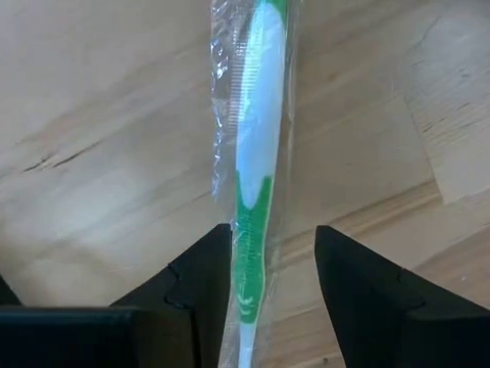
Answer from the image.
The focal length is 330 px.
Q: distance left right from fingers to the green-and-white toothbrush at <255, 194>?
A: 0.5 centimetres to the left
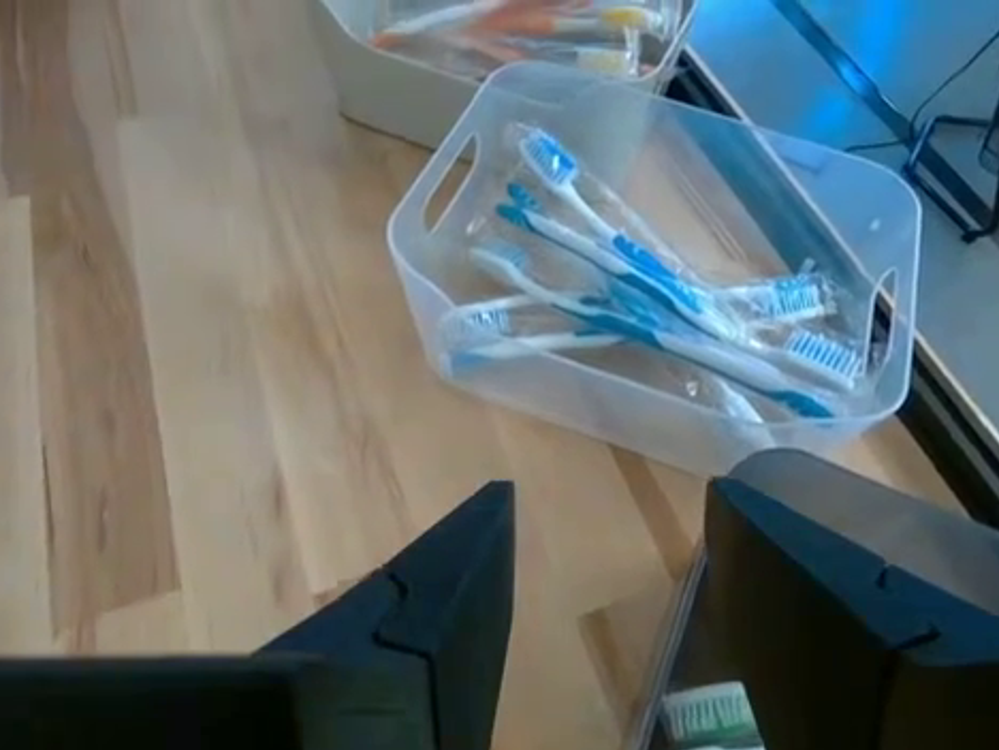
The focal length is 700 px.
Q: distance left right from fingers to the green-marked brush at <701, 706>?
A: 3.8 centimetres to the right
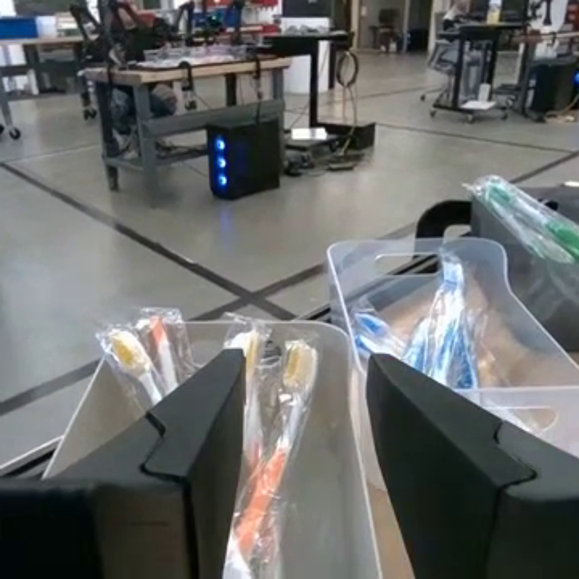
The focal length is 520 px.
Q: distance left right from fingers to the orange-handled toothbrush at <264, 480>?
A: 0.9 centimetres to the left
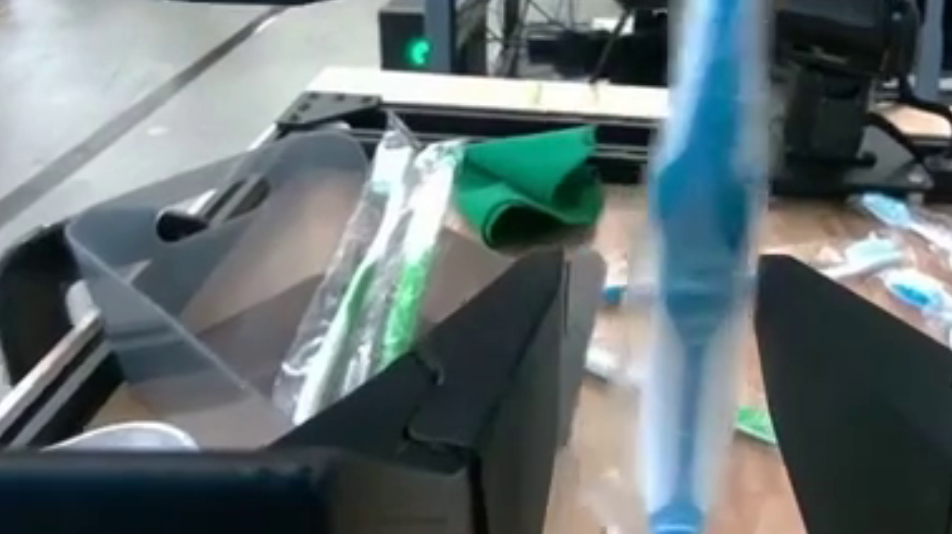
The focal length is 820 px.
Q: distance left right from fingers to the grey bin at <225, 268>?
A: 18.9 centimetres to the left
